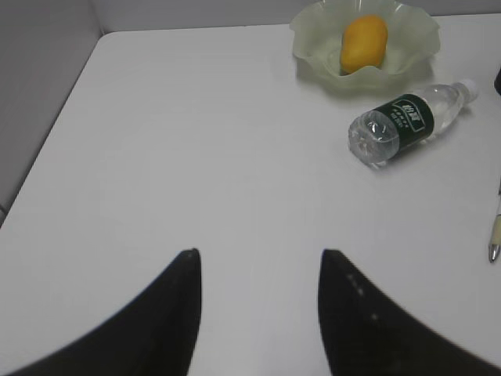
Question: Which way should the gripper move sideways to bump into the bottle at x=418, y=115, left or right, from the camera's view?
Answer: right

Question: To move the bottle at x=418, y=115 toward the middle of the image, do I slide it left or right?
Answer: left

